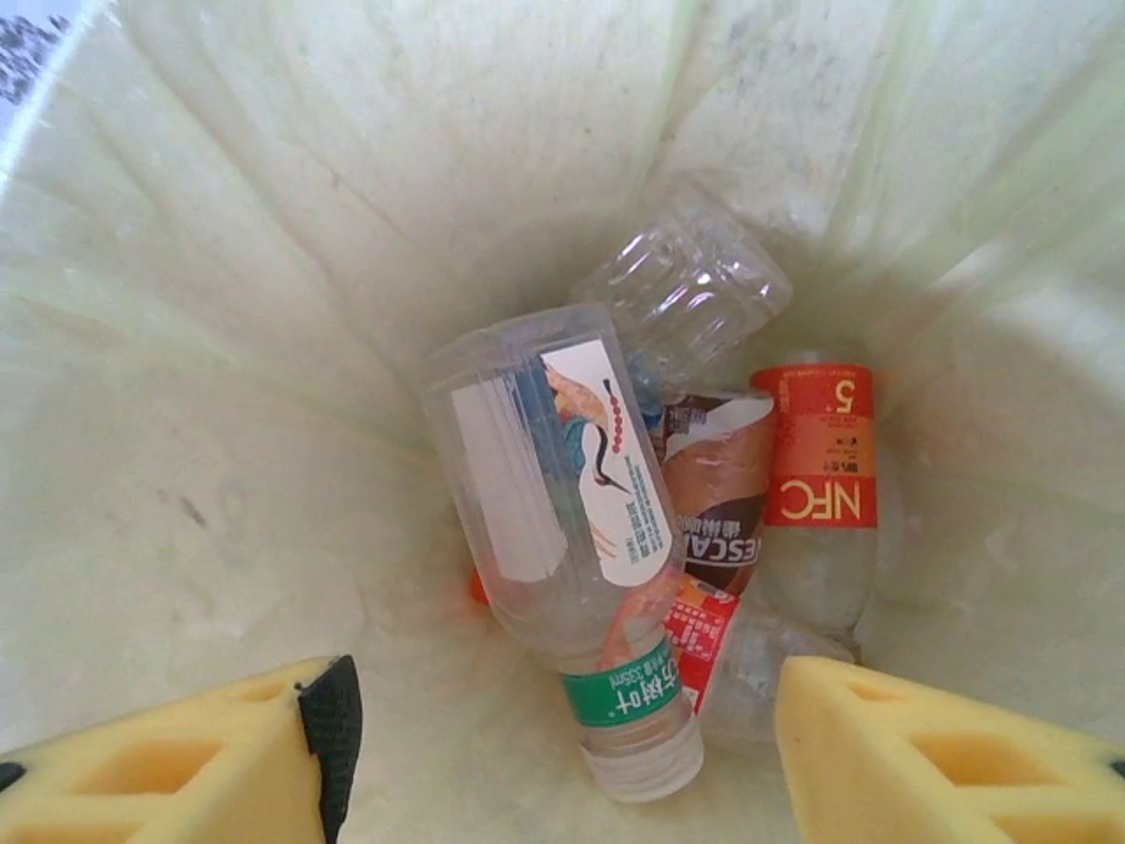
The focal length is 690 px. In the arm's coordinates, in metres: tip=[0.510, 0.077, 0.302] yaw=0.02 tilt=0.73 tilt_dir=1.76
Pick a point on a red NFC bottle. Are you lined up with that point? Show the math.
Red NFC bottle: at (818, 466)
Where the gripper would land if lowered vertically: (625, 648)
Error right in the picture ≈ 0.085 m
Error up in the picture ≈ 0.074 m
Picture right, in the arm's axes = (cos(yaw), sin(yaw)) = (cos(0.02), sin(0.02)) = (1.000, 0.020)
Picture up, in the arm's axes = (-sin(yaw), cos(yaw)) = (-0.020, 1.000)
Move = error right · picture right + error up · picture up = 0.085 · (1.000, 0.020) + 0.074 · (-0.020, 1.000) = (0.084, 0.076) m
Target = tip + move = (0.510, 0.077) + (0.084, 0.076) = (0.594, 0.153) m
Distance to move = √(0.084² + 0.076²) = 0.113 m
Lined up (within 0.02 m)? 0.113 ≥ 0.02, so no
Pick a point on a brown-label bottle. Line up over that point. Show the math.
Brown-label bottle: at (725, 510)
Where the gripper would land if lowered vertically: (625, 648)
Error right in the picture ≈ 0.040 m
Error up in the picture ≈ 0.053 m
Picture right, in the arm's axes = (cos(yaw), sin(yaw)) = (cos(0.02), sin(0.02)) = (1.000, 0.020)
Picture up, in the arm's axes = (-sin(yaw), cos(yaw)) = (-0.020, 1.000)
Move = error right · picture right + error up · picture up = 0.040 · (1.000, 0.020) + 0.053 · (-0.020, 1.000) = (0.039, 0.054) m
Target = tip + move = (0.510, 0.077) + (0.039, 0.054) = (0.549, 0.131) m
Distance to move = √(0.039² + 0.054²) = 0.067 m
Lined up to begin with (within 0.02 m)? 0.067 ≥ 0.02, so no
